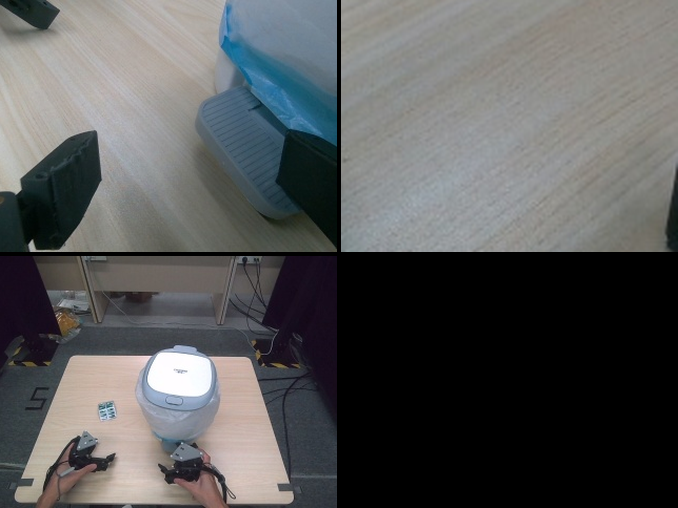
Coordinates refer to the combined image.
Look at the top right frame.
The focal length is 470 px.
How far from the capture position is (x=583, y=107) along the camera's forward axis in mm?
125

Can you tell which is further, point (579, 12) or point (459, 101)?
point (579, 12)

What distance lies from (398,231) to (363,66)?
0.152ft

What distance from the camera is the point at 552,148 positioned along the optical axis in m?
0.118

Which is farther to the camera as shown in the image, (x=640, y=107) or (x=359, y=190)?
(x=640, y=107)

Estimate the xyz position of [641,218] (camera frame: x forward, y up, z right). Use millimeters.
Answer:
(112, -21, 30)

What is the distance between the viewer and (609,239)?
109 mm

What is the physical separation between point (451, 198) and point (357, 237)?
0.89 inches

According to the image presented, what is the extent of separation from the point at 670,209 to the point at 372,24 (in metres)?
0.089

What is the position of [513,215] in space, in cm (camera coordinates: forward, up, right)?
(10.8, -2.0, 0.1)

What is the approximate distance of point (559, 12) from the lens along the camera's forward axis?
5.53 inches

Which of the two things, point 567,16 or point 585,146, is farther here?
point 567,16

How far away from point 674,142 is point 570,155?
2.7cm

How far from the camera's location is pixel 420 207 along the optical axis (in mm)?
106

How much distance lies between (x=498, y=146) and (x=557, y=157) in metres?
0.014

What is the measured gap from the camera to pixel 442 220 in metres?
0.105

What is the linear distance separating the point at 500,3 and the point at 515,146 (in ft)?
0.154

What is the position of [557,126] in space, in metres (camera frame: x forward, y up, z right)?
(0.121, 0.000, 0.012)

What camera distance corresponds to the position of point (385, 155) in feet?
0.364

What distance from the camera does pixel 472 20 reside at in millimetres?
135

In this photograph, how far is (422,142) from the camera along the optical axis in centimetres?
11.4
